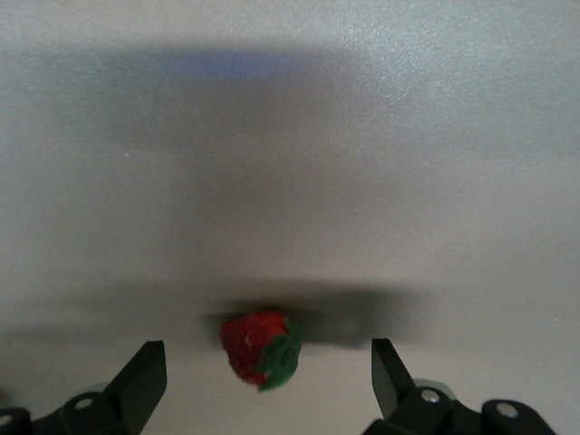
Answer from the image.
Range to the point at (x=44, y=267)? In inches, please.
Close to 5.9 inches.

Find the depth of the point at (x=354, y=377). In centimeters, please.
I'd say 16.8 centimeters.

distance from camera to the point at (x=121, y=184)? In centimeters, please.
About 13.5 centimeters.

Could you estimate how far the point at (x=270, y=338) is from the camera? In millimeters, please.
141 millimeters.

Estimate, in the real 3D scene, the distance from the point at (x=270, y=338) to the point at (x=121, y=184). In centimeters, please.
The distance is about 8.4 centimeters.

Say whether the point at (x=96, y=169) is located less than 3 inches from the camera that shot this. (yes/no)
No

